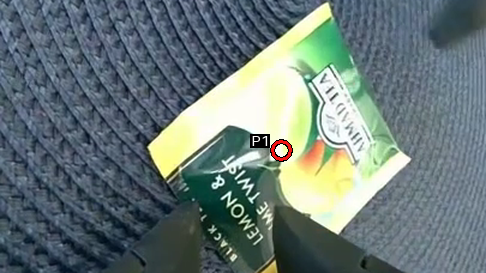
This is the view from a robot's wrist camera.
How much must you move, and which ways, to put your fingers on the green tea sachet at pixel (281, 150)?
right by 1.3 centimeters, up by 1.8 centimeters, forward by 1.0 centimeters
